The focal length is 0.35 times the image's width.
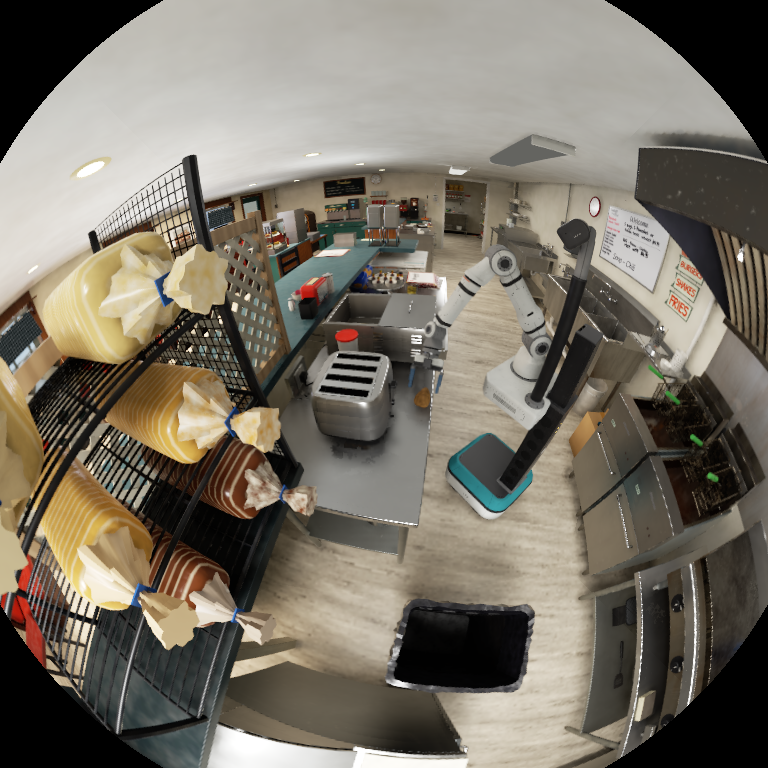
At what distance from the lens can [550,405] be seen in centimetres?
96.1

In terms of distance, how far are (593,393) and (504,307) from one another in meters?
2.318

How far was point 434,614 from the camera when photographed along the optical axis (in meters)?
1.089

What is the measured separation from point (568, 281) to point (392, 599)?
3.660 meters

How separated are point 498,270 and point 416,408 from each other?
1.968ft

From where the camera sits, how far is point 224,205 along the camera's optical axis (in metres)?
4.681

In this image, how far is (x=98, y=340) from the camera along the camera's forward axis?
12.3cm

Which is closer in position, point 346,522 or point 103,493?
point 103,493

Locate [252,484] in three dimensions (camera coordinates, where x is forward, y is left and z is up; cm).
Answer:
(33.9, 19.2, -14.7)

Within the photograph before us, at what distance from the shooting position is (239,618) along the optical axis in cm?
20.6

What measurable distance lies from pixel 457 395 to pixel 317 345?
1347mm

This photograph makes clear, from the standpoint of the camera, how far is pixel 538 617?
96.0 cm

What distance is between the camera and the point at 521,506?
61.34 inches

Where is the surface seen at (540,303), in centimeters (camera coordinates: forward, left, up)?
(400.8, -276.2, 142.1)

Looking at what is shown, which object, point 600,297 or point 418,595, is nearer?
point 418,595

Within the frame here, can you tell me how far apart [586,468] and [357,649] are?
71.01 inches

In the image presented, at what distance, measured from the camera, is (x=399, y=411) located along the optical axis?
1.035m

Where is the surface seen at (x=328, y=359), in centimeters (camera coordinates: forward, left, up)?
(98.6, 20.9, 9.2)

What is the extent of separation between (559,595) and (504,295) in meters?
4.391

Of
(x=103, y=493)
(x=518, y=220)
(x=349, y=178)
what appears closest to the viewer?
(x=103, y=493)

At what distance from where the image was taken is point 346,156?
7.644 feet

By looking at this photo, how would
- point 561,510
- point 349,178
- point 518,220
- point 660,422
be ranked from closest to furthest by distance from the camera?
point 660,422 < point 561,510 < point 518,220 < point 349,178

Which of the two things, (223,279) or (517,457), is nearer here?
(223,279)
